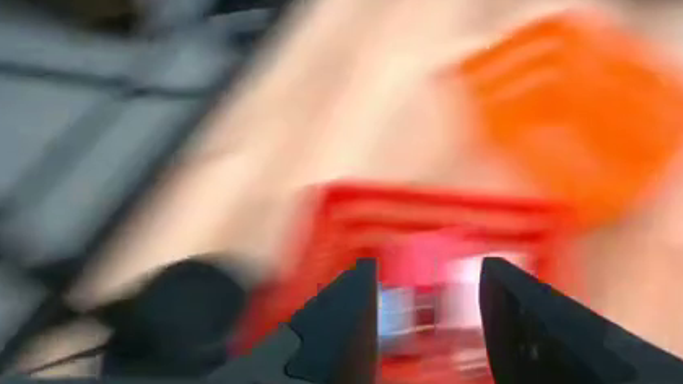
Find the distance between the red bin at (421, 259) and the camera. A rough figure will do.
30 centimetres.
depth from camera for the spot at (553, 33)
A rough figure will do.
39 centimetres.
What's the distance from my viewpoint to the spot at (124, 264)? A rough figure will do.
41 centimetres.
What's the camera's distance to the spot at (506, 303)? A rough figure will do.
9 centimetres.
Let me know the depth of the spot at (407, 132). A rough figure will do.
42 centimetres.
